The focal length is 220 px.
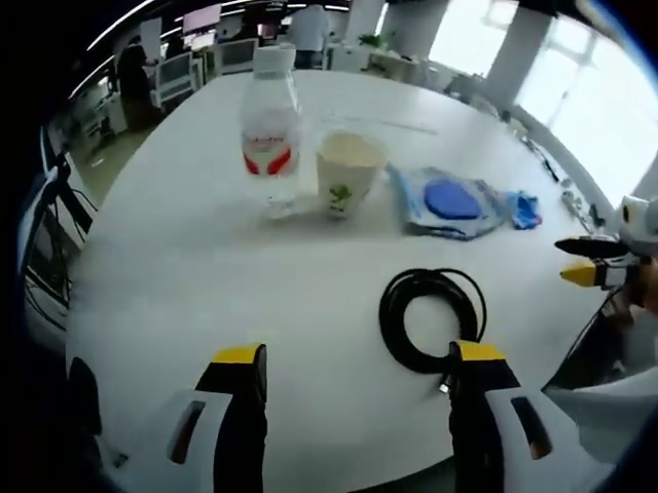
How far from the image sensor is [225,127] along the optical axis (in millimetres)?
330

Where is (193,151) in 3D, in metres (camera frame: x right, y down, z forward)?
(-0.276, -0.181, 0.280)

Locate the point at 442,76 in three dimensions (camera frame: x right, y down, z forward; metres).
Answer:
(1.309, -2.521, 2.125)

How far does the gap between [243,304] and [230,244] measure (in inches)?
2.69

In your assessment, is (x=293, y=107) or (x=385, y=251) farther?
(x=385, y=251)

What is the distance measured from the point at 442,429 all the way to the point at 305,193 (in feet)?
0.991

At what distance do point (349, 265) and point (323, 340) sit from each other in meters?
0.078

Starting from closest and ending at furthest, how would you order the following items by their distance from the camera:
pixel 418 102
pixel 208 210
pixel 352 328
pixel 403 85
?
pixel 352 328, pixel 208 210, pixel 418 102, pixel 403 85

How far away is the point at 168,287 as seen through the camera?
164 millimetres

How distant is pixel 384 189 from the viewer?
0.951 ft

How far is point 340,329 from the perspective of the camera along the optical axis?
182mm

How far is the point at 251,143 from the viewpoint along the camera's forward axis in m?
0.146

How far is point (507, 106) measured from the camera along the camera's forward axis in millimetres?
1525

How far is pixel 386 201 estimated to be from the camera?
277 mm

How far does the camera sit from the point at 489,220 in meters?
0.292

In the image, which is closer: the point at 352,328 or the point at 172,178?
the point at 352,328

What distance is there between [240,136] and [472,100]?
7.010 feet

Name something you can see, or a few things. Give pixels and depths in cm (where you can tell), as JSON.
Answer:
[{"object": "paper cup", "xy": [346, 173], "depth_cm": 18.4}, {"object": "coiled black cable", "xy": [432, 316]}, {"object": "clear water bottle", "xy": [271, 128]}]
